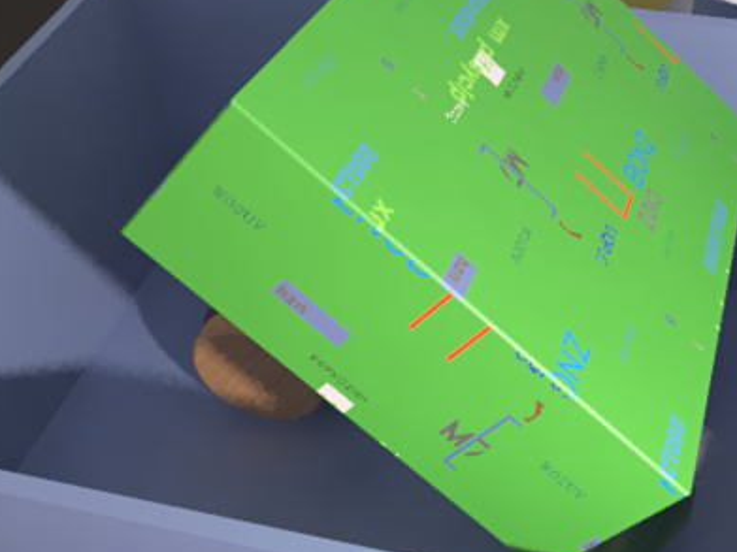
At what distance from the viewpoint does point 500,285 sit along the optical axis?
0.31 m

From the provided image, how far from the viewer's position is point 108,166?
0.60 m

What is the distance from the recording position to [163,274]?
0.66 meters

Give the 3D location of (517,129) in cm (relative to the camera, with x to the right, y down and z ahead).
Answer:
(4.7, -4.7, 35.8)

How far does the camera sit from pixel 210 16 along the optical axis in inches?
23.14

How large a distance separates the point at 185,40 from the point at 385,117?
0.31 metres

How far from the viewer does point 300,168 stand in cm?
29.2

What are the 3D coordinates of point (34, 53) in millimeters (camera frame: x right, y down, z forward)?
(-150, -101, 531)

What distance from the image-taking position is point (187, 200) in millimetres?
313

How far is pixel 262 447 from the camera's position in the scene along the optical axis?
0.57 meters

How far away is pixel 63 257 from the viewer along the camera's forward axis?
0.58 m

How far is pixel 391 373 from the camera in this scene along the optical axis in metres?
0.33

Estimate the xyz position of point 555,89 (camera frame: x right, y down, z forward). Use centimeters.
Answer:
(6.4, -6.5, 38.5)
